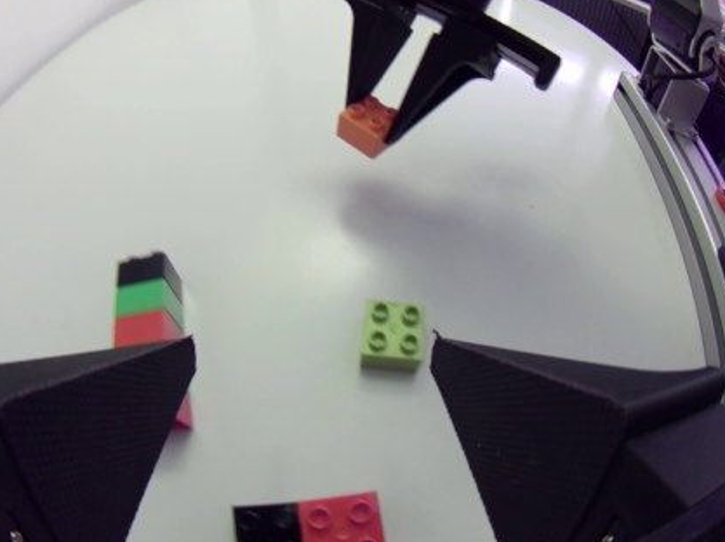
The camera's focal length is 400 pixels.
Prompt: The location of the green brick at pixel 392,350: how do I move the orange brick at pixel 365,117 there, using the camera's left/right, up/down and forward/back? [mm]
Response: right: 6 / down: 130 / back: 47

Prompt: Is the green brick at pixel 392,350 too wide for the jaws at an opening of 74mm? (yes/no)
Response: No.

